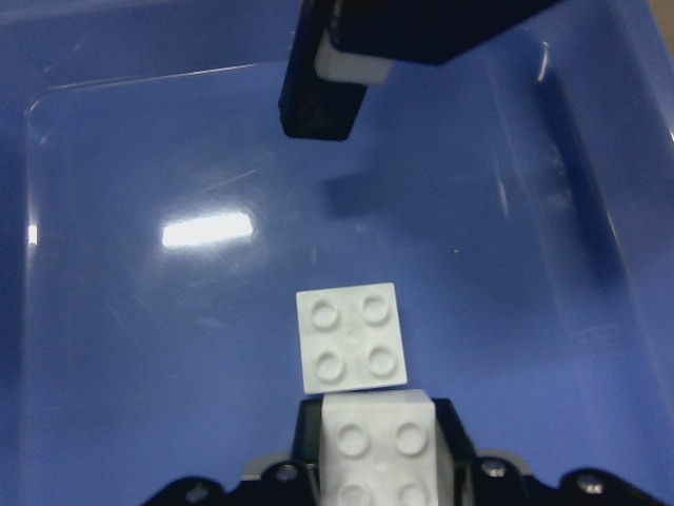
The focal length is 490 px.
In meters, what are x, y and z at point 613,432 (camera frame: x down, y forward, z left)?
(0.061, 0.165, -0.093)

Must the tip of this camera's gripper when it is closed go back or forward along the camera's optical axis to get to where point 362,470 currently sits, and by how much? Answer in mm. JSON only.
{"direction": "back", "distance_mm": 46}

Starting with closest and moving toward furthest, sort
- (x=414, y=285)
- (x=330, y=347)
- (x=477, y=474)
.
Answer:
1. (x=477, y=474)
2. (x=330, y=347)
3. (x=414, y=285)

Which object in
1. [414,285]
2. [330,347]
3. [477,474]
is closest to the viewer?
[477,474]

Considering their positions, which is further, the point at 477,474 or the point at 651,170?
the point at 651,170

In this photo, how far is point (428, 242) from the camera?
183mm

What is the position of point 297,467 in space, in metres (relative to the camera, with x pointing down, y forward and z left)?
(0.048, 0.109, 0.009)

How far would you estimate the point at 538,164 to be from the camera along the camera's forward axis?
0.192m

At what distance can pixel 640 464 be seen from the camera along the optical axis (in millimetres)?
163

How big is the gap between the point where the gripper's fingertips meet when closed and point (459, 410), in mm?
30

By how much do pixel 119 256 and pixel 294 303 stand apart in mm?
67

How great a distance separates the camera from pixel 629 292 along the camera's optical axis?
17.8 cm

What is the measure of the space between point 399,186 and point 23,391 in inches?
5.98

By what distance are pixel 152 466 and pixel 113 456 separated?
0.013 meters

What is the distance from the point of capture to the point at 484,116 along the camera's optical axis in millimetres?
197

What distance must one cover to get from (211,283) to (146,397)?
44mm

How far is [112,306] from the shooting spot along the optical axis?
0.175m

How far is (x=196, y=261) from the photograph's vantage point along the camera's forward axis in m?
0.180

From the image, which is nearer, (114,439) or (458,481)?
(458,481)

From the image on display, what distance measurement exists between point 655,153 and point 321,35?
0.122m

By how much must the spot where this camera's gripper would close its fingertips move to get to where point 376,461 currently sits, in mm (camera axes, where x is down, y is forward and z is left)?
(-2, -30, 2)

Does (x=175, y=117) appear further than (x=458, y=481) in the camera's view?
Yes

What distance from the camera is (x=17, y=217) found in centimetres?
18.2

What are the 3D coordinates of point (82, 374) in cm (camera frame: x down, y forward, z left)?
(4.2, 16.8, 8.8)

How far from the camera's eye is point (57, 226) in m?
0.183

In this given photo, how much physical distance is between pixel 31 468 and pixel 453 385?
0.144 m

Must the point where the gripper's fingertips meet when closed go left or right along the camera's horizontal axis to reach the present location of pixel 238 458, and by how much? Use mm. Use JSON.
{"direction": "left", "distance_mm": 45}
